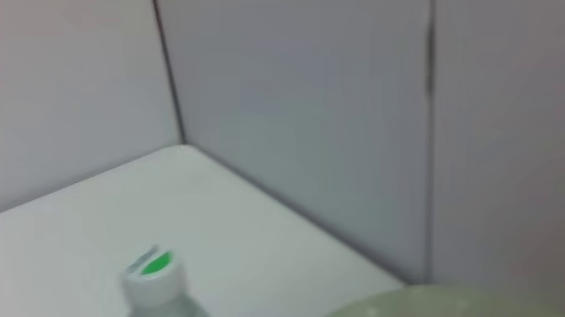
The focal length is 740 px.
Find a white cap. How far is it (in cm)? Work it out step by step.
Pixel: (154, 280)
Endpoints: (124, 288), (182, 265)
Size in pixels = sqrt((182 - 124)**2 + (288 - 265)**2) = 62 px
Physical size ~ 3.0 cm
Depth = focal length * physical size / size in pixels = 740 * 3.0 / 62 = 35.8 cm
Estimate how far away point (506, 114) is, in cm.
45.1
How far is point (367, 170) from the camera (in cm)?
59.9
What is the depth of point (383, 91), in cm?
54.2
